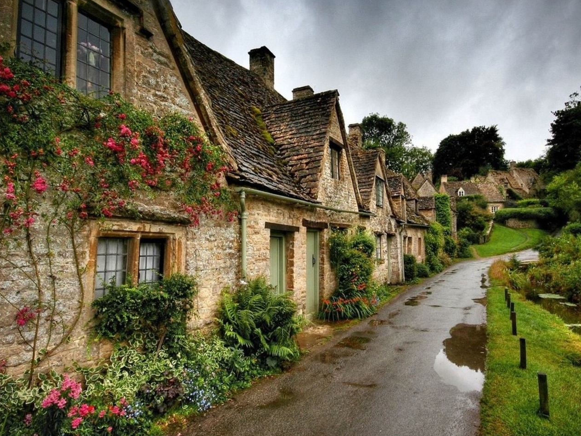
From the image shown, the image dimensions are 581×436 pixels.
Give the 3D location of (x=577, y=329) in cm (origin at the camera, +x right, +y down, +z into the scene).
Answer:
(916, 356, 1026)

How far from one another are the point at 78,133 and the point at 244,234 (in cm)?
359

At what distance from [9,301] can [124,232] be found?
63.8 inches

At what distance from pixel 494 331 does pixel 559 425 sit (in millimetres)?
4882

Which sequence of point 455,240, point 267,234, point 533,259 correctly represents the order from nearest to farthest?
point 267,234 → point 533,259 → point 455,240

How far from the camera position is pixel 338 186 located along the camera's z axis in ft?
39.6

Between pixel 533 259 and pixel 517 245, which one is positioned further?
pixel 517 245

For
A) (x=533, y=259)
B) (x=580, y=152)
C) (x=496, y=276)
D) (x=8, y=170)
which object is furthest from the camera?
(x=580, y=152)

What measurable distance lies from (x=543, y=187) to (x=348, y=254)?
69117 mm

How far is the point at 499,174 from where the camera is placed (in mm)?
63605

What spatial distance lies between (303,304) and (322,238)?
2.48m

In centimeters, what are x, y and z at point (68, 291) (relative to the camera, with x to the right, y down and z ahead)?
(-303, 101, 467)

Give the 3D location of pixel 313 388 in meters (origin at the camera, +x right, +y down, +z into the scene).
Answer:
(0.41, 3.02, 5.89)

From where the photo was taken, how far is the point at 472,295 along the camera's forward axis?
48.6 ft

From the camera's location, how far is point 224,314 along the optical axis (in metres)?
6.76

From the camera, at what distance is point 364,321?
1067cm

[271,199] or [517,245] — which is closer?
[271,199]

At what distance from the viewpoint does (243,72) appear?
1413 centimetres

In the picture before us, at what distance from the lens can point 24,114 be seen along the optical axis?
424 centimetres

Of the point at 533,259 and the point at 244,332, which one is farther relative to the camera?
the point at 533,259

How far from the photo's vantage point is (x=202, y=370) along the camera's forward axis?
224 inches

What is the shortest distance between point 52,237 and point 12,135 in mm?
1328

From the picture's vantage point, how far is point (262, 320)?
22.7ft
